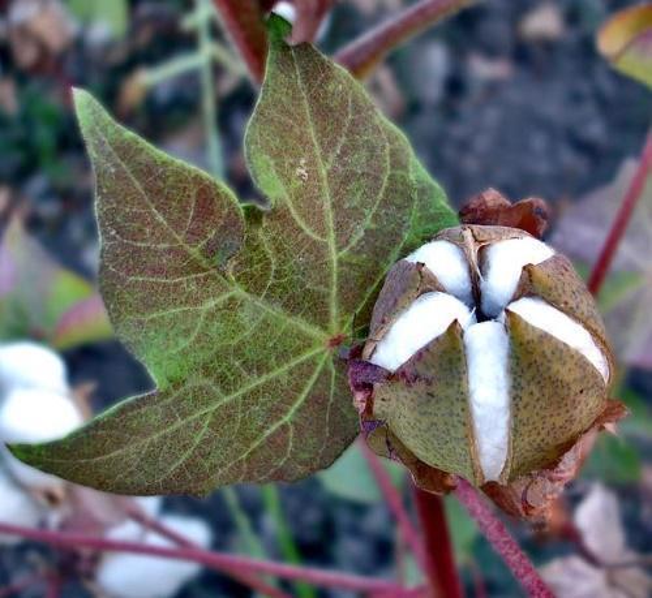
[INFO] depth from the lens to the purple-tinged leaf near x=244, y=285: 0.281m.
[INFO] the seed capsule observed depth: 0.252m.
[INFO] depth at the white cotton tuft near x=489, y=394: 0.254m.
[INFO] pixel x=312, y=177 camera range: 0.278m.
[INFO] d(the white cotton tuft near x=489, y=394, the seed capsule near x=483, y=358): 0.006m.
